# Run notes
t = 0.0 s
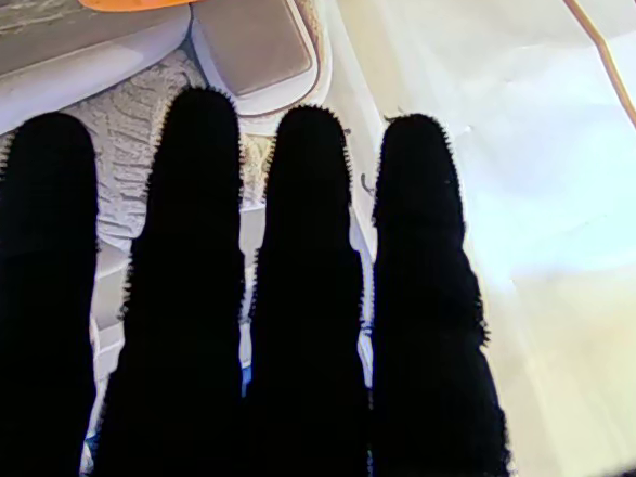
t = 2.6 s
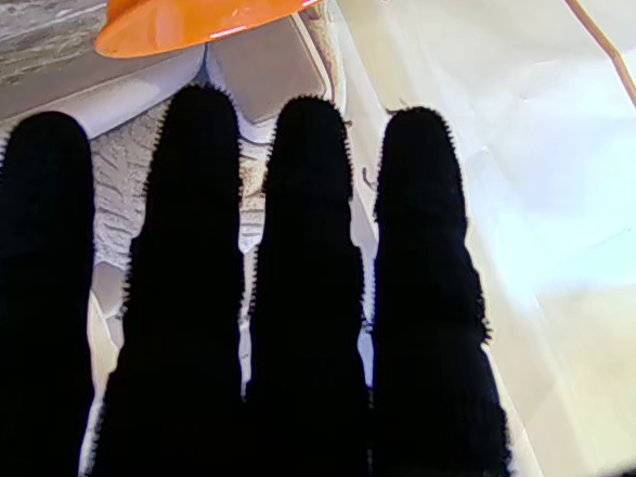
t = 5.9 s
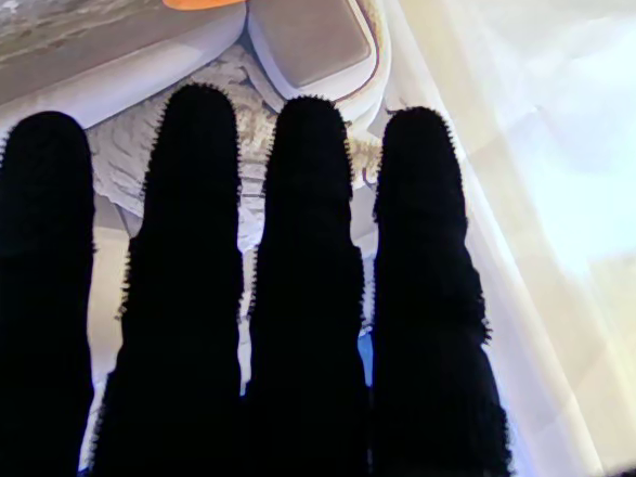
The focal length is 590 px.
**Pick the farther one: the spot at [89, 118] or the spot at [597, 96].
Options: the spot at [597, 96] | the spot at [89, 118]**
the spot at [597, 96]

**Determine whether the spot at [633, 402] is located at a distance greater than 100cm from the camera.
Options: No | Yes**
No

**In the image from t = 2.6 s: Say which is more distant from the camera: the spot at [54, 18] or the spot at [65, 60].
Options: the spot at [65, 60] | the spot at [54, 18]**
the spot at [65, 60]

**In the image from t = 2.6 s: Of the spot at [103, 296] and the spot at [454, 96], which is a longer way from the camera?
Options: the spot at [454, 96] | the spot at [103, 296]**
the spot at [454, 96]

